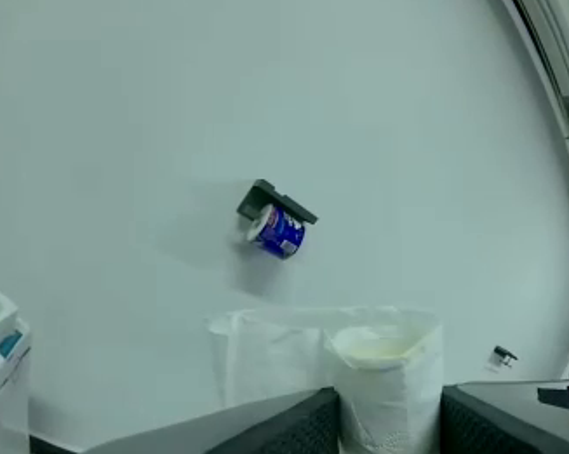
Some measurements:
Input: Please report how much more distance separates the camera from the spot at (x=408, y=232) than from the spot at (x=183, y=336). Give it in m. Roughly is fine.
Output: 0.17
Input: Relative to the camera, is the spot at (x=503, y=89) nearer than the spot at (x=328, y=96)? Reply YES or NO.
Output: NO
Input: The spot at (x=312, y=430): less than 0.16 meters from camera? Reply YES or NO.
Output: YES
